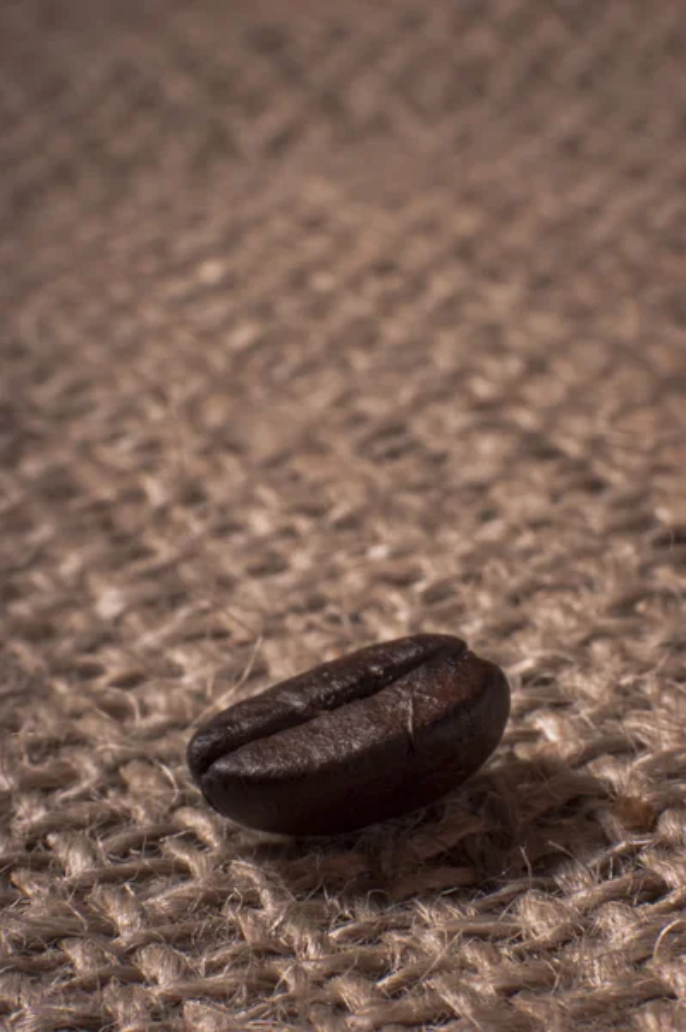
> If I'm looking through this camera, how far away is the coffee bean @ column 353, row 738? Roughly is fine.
6 cm
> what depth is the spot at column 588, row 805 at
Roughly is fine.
7 cm
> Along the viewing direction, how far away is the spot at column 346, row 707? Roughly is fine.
6 cm
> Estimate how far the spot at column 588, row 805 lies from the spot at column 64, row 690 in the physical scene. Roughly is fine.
2 cm
